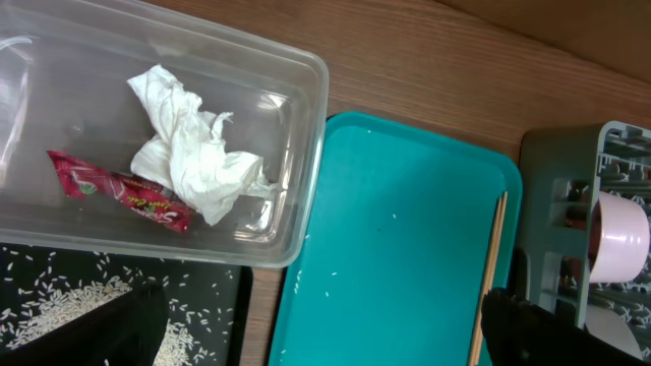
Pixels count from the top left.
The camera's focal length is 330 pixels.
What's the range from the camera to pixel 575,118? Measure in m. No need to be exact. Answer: Its depth is about 0.51 m.
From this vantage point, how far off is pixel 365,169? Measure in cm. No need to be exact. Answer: Close to 40 cm.
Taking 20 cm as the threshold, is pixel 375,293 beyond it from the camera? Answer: yes
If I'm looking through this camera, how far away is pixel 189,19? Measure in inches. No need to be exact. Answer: 10 in from the camera.
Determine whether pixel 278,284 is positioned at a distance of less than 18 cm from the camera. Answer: no
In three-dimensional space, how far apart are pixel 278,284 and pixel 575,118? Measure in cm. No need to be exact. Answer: About 51 cm, straight-line.
